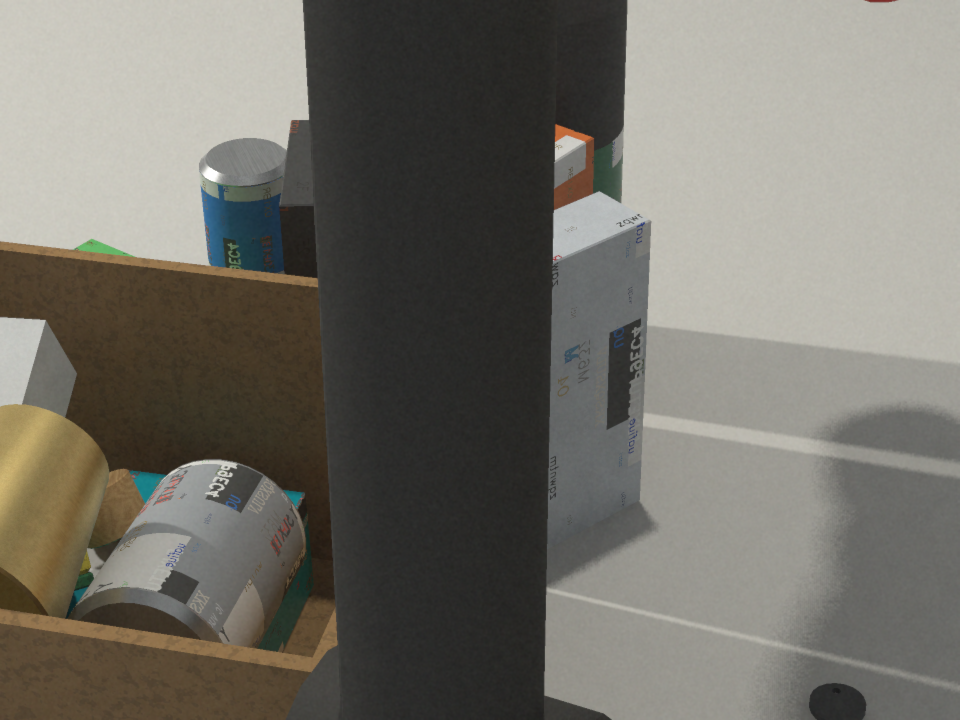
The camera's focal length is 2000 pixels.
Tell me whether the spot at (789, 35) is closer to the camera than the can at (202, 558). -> no
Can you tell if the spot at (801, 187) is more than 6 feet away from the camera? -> no
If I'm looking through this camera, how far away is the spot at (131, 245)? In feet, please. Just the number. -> 4.3
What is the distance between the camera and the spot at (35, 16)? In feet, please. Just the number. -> 5.3
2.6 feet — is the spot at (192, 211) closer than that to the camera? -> no
